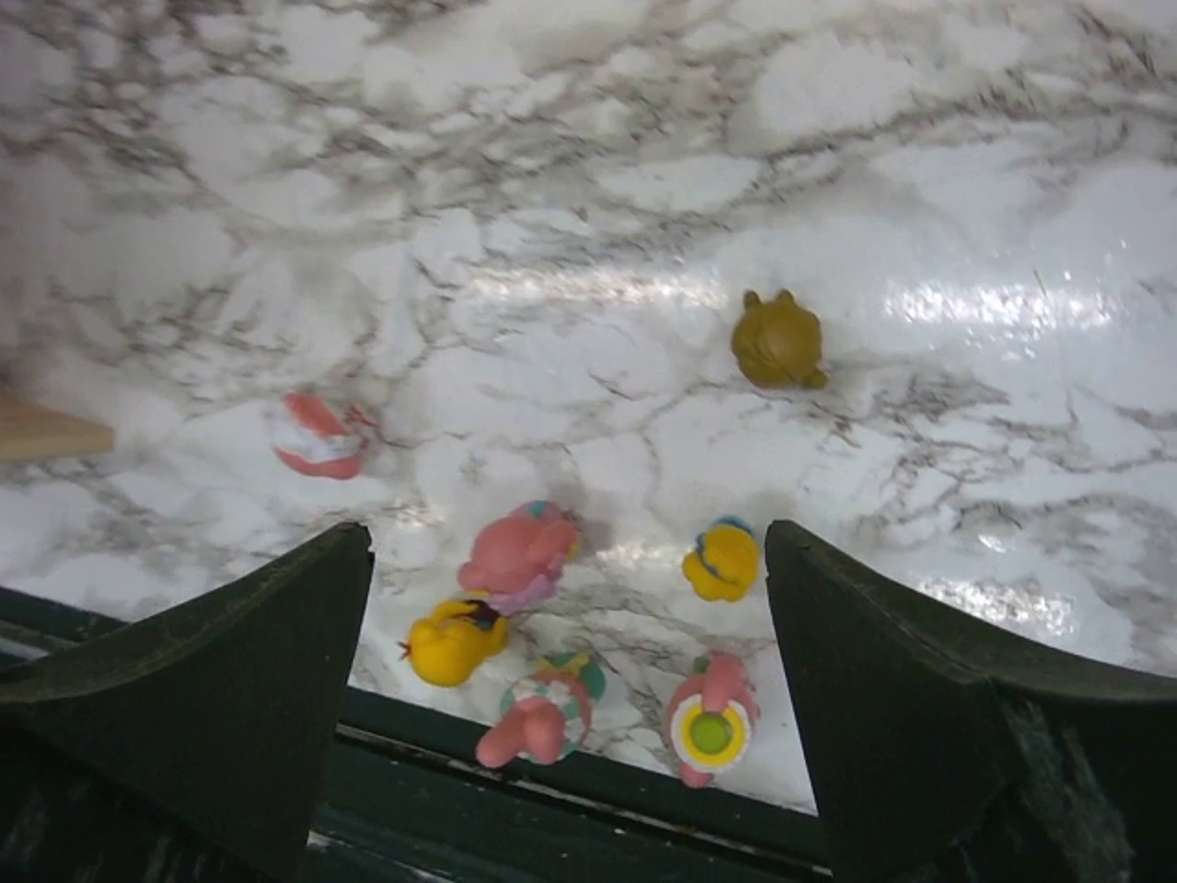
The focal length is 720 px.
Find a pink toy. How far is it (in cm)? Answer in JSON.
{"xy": [521, 550], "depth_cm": 32.2}
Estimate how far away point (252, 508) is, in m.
0.434
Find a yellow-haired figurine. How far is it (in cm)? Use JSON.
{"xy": [721, 569], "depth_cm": 29.5}
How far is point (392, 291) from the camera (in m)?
0.389
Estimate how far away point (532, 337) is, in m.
0.366
